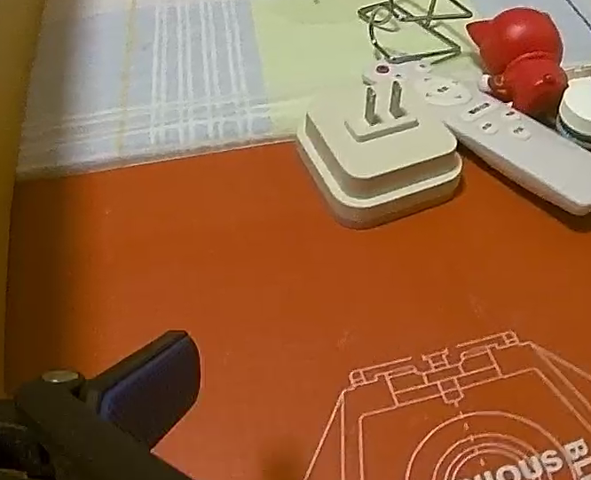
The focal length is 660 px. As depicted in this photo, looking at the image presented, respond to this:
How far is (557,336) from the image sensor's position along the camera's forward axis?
0.25m

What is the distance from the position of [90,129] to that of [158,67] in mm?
59

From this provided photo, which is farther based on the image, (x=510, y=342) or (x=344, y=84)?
(x=344, y=84)

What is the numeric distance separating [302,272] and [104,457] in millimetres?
197

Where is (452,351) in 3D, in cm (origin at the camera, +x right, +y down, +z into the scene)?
(5.9, 4.4, 24.9)

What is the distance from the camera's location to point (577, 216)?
0.29 metres

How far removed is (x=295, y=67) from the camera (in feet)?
1.19

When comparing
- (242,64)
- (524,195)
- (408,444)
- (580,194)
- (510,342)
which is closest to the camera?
(408,444)

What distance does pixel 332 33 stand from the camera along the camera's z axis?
15.13 inches

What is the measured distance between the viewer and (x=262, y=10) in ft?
1.32

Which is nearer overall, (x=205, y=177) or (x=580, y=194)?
(x=580, y=194)

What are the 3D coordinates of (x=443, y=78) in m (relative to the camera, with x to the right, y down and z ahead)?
(0.077, -0.086, 0.339)

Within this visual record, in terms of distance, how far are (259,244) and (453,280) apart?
0.272 ft

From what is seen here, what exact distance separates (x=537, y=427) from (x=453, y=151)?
0.13 metres

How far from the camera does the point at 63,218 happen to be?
0.29 meters

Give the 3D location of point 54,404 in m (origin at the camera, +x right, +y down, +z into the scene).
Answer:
(-0.037, 0.025, 0.093)

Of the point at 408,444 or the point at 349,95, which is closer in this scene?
the point at 408,444

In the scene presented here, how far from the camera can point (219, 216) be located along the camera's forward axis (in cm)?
29.4

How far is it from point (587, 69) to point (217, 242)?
0.802ft

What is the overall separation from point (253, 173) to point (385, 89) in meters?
0.07

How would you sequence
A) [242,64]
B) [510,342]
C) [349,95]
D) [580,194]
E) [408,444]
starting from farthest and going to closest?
1. [242,64]
2. [349,95]
3. [580,194]
4. [510,342]
5. [408,444]

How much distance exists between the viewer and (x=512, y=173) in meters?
0.29

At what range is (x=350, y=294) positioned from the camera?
0.27 m
